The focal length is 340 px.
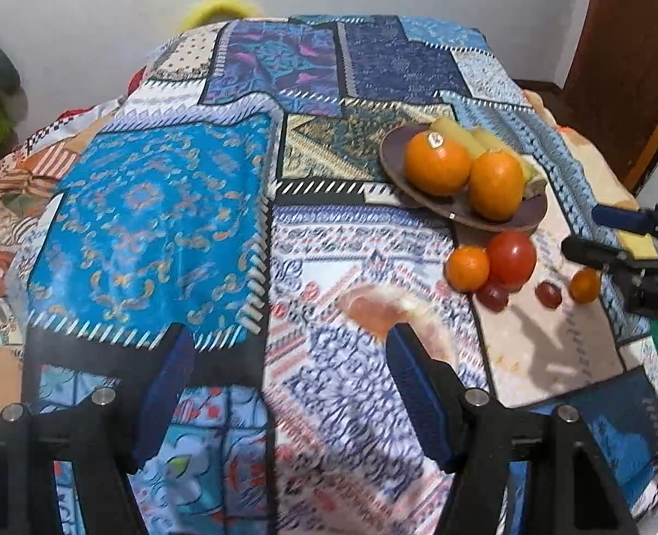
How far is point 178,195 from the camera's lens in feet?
0.873

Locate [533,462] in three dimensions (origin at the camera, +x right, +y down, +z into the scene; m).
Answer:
(0.053, 0.050, 0.064)

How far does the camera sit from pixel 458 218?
0.271 meters

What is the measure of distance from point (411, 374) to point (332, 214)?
21.6 centimetres

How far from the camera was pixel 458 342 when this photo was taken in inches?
9.45

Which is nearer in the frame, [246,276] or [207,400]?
[207,400]

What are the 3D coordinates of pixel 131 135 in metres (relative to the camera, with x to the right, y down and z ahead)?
(-0.226, -0.150, 0.323)

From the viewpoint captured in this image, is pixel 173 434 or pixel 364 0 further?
pixel 364 0

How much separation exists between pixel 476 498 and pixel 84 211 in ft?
1.045

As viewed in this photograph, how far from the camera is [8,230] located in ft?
1.387

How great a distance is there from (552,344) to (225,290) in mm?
269

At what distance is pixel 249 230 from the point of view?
0.850 ft

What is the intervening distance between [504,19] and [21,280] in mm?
2053

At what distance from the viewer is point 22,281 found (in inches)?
8.03

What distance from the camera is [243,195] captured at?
287 mm

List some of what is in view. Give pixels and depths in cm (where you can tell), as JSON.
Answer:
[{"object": "wedge", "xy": [374, 307], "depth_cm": 24.3}, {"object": "wooden door", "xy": [634, 22]}]

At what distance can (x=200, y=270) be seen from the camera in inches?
10.09

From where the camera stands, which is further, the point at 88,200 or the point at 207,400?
the point at 88,200
